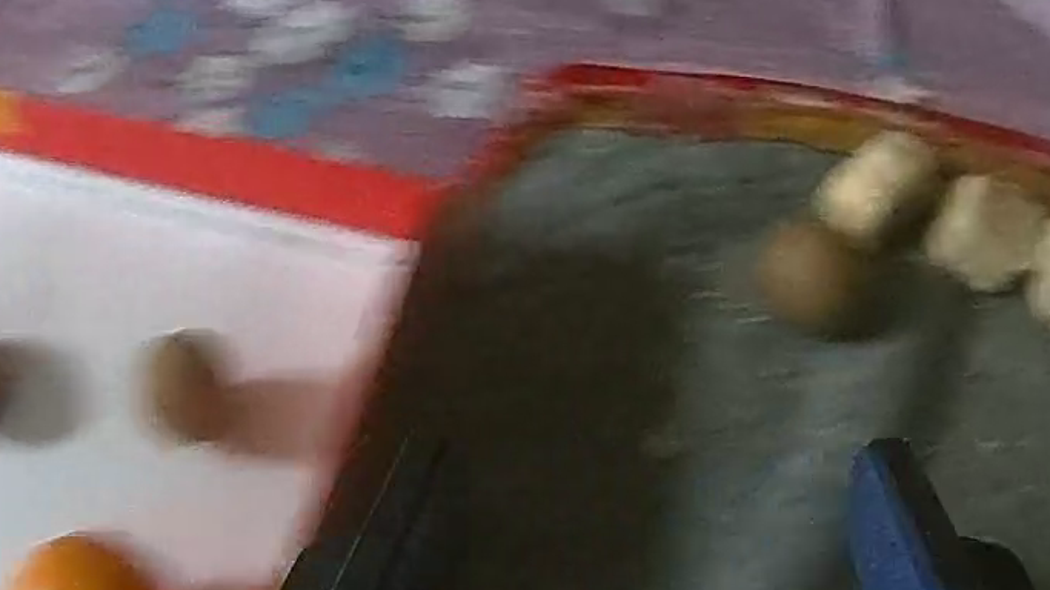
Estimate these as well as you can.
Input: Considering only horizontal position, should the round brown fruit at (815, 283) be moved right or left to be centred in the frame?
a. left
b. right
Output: a. left
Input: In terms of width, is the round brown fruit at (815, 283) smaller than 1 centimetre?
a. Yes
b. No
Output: b. No
